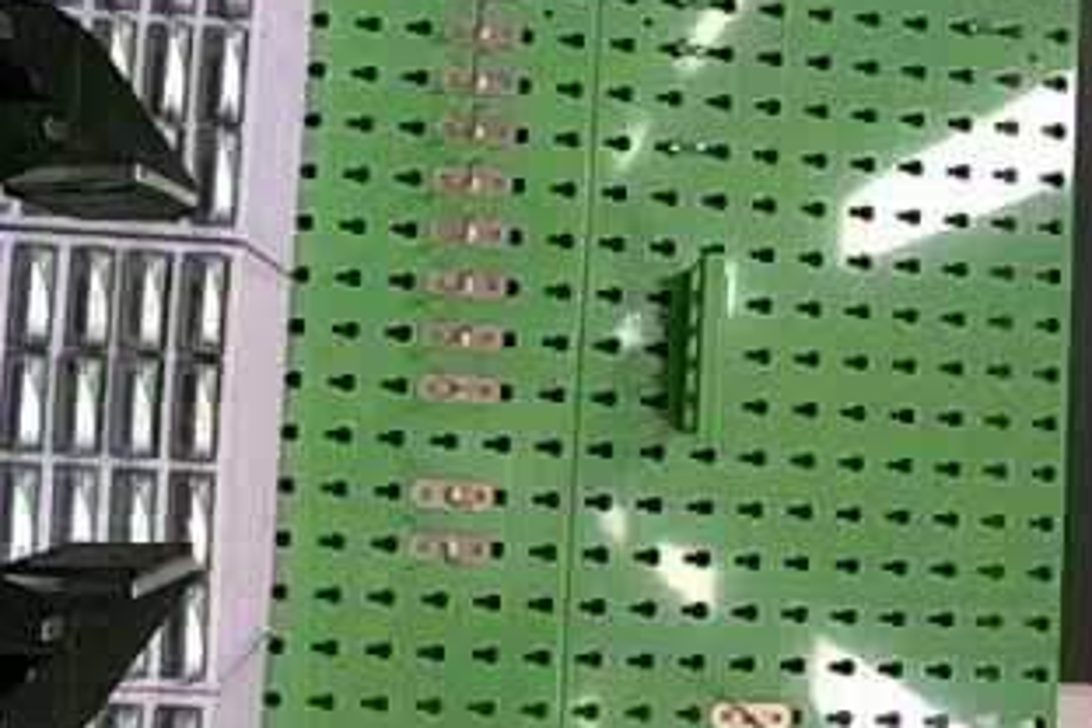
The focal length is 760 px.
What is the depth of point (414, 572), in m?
0.717
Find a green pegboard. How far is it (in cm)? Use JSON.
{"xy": [764, 453], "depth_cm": 74.2}
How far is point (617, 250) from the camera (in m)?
0.750
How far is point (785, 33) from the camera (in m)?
0.755
